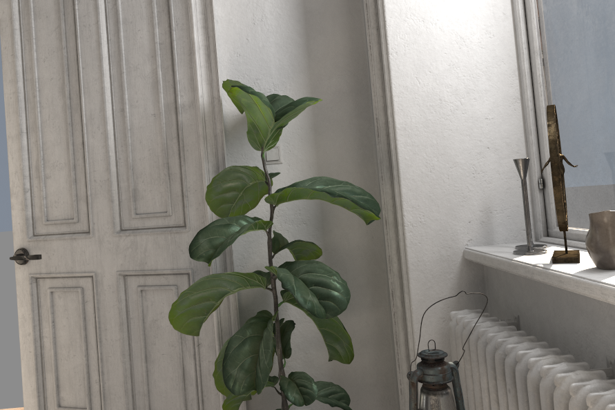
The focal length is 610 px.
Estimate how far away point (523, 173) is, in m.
1.93
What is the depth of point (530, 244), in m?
1.81
